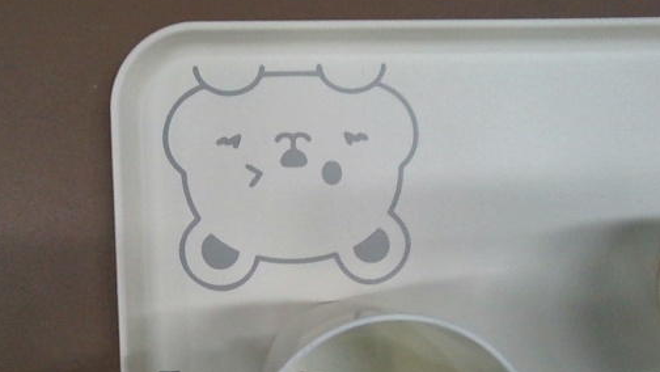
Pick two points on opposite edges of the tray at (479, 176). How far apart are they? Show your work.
Real span: about 22.5 cm
Opposite edges: (118, 276), (656, 276)
Span in the image = 656 - 118 = 538 px
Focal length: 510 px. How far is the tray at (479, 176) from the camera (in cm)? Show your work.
Distance = focal length * real span / span in the image = 510 * 22.5 / 538 = 21.3 cm
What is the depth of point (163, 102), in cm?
20.3
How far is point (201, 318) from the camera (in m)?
0.205
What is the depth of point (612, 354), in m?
0.215
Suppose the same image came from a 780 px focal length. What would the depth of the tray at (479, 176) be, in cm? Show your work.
Distance = focal length * real span / span in the image = 780 * 22.5 / 538 = 32.6 cm
